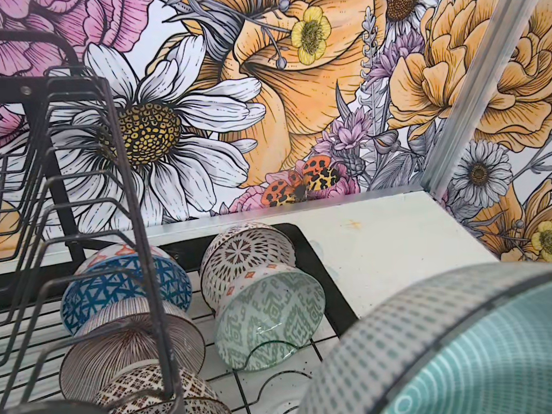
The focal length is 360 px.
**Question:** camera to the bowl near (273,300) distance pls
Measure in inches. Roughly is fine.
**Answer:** Its depth is about 16in.

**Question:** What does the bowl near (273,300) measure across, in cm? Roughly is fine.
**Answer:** The bowl near (273,300): about 11cm.

